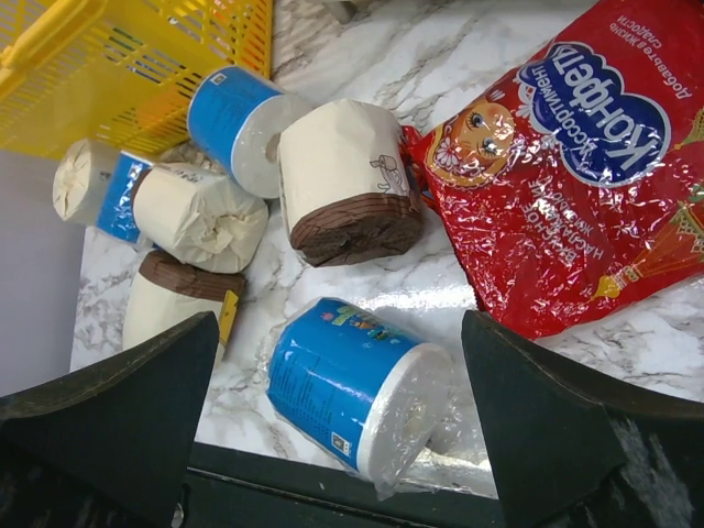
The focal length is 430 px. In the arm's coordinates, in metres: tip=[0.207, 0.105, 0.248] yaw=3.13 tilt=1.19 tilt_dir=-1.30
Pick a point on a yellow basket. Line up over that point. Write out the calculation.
Yellow basket: pixel (106, 70)
Spot straight below the gripper: (519, 345)
Error right in the picture ≈ -0.339 m
Error up in the picture ≈ 0.285 m
Picture right, in the arm's axes = (cos(yaw), sin(yaw)) = (cos(3.13), sin(3.13)) = (-1.000, 0.012)
Picture up, in the arm's axes = (-sin(yaw), cos(yaw)) = (-0.012, -1.000)
Move = error right × picture right + error up × picture up = -0.339 × (-1.000, 0.012) + 0.285 × (-0.012, -1.000) = (0.336, -0.289) m
New position = tip + move = (0.207, 0.105) + (0.336, -0.289) = (0.543, -0.184) m
Distance to move = √(0.336² + (-0.289)²) = 0.443 m
Lined up already (within 0.02 m)? 0.443 ≥ 0.02, so no
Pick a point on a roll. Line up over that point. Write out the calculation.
Roll: pixel (240, 112)
Spot straight below the gripper: (519, 345)
Error right in the picture ≈ -0.209 m
Error up in the picture ≈ 0.224 m
Picture right, in the arm's axes = (cos(yaw), sin(yaw)) = (cos(3.13), sin(3.13)) = (-1.000, 0.012)
Picture up, in the arm's axes = (-sin(yaw), cos(yaw)) = (-0.012, -1.000)
Move = error right × picture right + error up × picture up = -0.209 × (-1.000, 0.012) + 0.224 × (-0.012, -1.000) = (0.206, -0.227) m
New position = tip + move = (0.207, 0.105) + (0.206, -0.227) = (0.413, -0.122) m
Distance to move = √(0.206² + (-0.227)²) = 0.307 m
Lined up already (within 0.02 m)? 0.307 ≥ 0.02, so no
